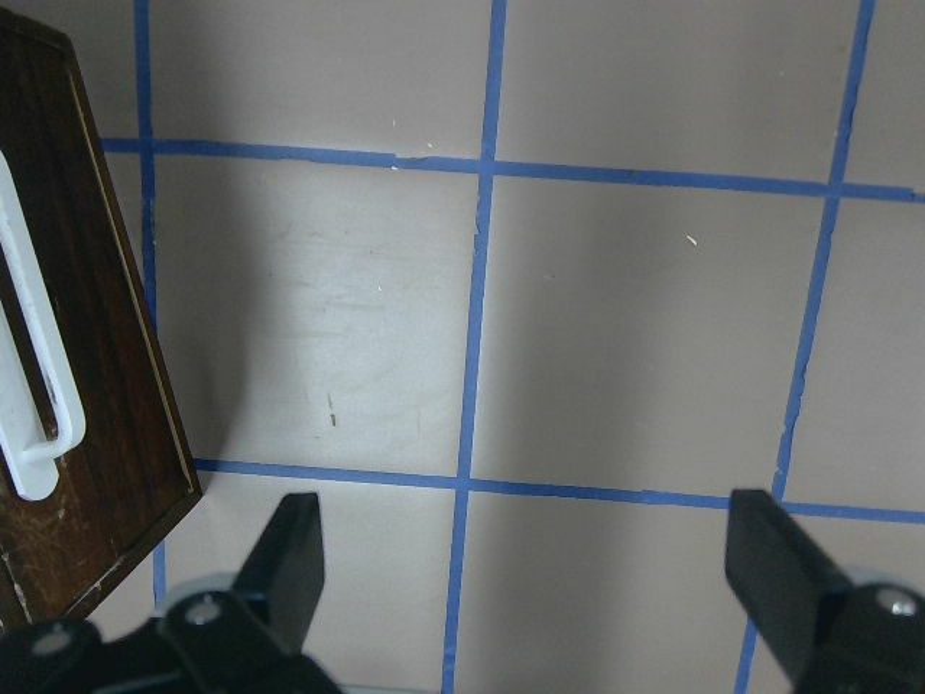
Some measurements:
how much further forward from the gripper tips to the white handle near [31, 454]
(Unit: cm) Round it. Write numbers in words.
Seventeen centimetres
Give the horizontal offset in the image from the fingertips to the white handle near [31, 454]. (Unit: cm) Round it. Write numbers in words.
Left twenty-four centimetres
